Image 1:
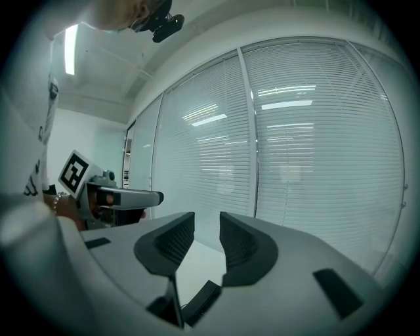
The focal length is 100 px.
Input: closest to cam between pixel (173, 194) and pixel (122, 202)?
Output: pixel (122, 202)
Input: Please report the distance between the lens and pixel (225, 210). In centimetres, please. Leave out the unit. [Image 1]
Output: 59.4
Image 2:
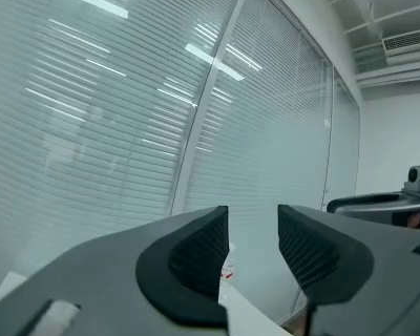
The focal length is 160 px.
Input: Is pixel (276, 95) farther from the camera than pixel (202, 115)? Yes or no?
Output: Yes
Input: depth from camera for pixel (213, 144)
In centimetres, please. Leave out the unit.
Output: 60.2
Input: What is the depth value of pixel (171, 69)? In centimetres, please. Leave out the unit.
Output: 47.6
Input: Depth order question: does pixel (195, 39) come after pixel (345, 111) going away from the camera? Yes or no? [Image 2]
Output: No
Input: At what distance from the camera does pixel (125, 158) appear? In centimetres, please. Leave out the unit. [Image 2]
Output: 48.1
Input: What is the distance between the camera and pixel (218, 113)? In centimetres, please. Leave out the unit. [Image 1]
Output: 66.4
